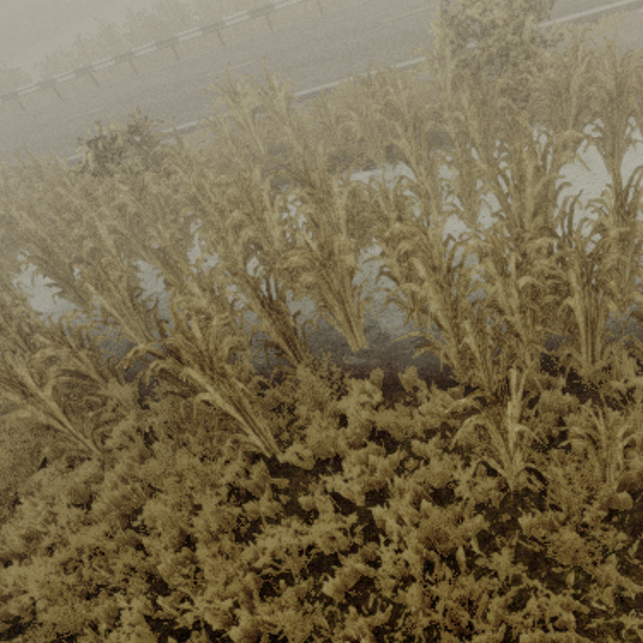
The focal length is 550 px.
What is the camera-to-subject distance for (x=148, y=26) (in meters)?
23.5

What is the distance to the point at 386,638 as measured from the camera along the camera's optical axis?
428cm

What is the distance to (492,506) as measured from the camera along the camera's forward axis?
4.91 m

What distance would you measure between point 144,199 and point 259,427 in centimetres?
593

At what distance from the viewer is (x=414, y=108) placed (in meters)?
10.5

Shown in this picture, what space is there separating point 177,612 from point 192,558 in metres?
0.58

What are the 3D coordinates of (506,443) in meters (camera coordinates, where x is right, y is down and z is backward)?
(1.59, 1.05, -4.51)

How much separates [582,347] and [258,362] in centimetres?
432

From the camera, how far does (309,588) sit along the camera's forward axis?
16.3ft

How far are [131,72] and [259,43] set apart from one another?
295 inches

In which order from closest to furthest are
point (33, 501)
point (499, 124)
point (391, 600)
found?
1. point (391, 600)
2. point (33, 501)
3. point (499, 124)

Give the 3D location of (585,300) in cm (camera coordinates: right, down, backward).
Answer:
(244, -18, -488)

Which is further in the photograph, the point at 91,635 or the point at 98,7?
the point at 98,7

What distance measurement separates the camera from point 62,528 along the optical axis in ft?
20.6

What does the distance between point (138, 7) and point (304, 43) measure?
3468 cm

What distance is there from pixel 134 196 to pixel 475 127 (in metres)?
5.89

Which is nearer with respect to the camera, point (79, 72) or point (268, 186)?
point (268, 186)

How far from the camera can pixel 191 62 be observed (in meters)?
21.0

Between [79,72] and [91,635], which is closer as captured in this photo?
[91,635]

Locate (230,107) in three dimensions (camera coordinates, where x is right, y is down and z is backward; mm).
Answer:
(-1771, -4282, -11613)

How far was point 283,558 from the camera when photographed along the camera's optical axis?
502cm

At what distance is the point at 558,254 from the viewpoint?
5495 mm

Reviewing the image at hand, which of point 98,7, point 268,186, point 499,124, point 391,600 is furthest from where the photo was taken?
point 98,7
